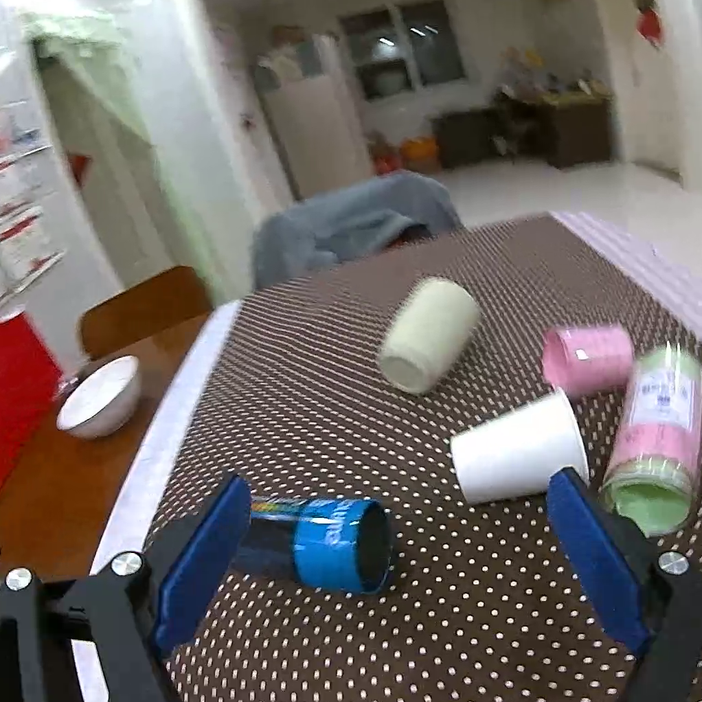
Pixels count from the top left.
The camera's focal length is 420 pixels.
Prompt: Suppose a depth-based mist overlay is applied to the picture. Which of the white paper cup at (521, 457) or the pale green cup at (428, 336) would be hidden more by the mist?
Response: The pale green cup

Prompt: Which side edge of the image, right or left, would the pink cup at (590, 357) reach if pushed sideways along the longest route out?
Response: Left

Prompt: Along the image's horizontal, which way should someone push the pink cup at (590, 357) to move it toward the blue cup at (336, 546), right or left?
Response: Left

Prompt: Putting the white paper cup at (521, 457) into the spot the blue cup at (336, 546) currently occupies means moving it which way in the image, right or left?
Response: Left

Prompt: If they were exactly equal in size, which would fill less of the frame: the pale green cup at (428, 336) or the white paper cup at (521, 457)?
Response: The pale green cup

